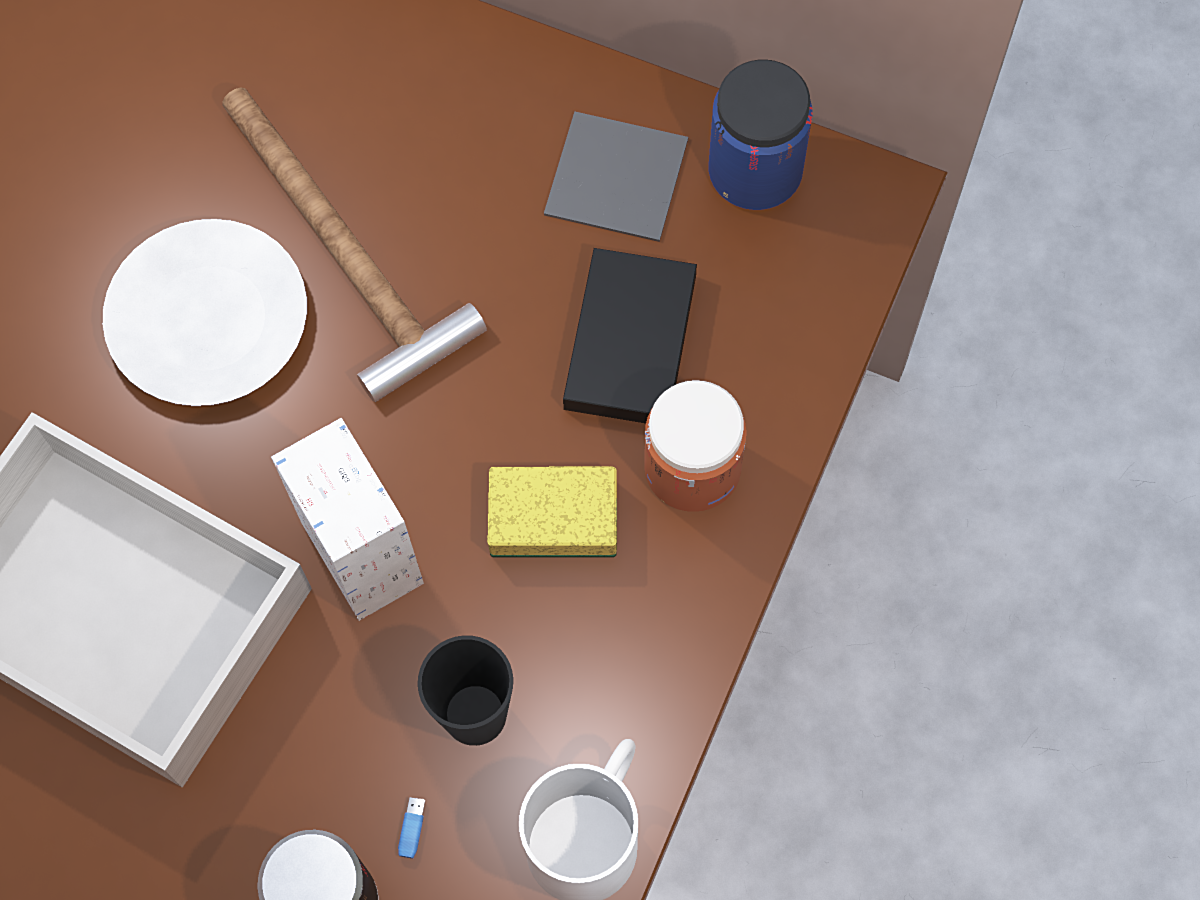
For the log: distance between the cup located at (467, 688) and the sponge located at (552, 512) (m)? Just the number.
0.15
Depth reading at the cup located at (467, 688) (m)? Just the number.
1.62
Estimate the true distance between the USB stick located at (411, 828) and the mug located at (582, 828). Use m. Just the number.
0.13
